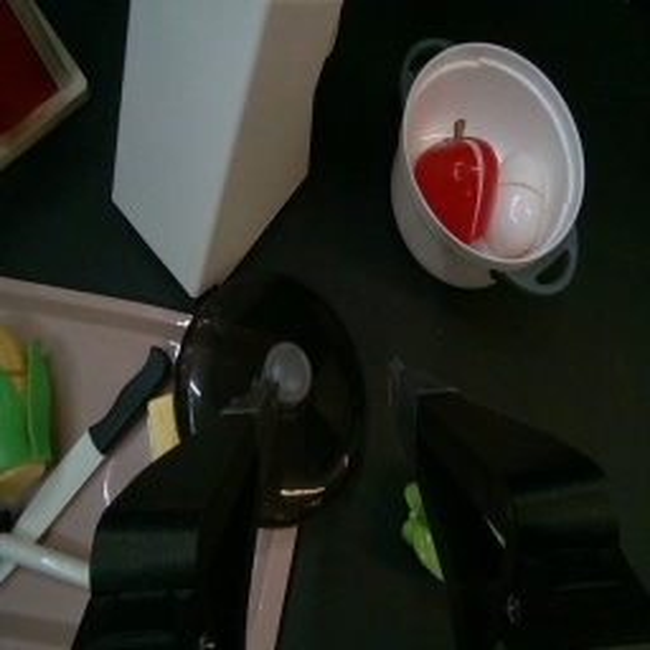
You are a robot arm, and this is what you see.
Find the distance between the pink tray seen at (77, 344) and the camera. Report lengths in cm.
About 24.8 centimeters.
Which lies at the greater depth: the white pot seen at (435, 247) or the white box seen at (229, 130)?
The white pot.
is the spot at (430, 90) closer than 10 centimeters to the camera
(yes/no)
No.
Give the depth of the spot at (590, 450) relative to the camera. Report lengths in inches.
About 10.7 inches.
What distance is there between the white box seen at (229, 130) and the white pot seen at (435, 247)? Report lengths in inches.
About 5.5 inches.
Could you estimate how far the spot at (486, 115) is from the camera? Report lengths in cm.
About 28.8 centimeters.
